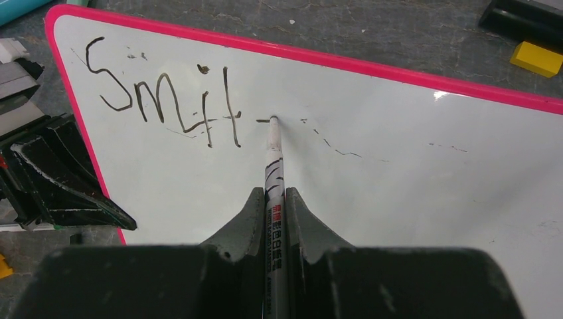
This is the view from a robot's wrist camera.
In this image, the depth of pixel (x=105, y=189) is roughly 269 millimeters.
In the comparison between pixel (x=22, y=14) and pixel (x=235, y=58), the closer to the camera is pixel (x=235, y=58).
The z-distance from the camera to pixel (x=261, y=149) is 185 millimeters.
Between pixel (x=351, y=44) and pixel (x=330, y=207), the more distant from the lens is pixel (x=351, y=44).
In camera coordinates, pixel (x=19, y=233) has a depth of 396 millimeters.
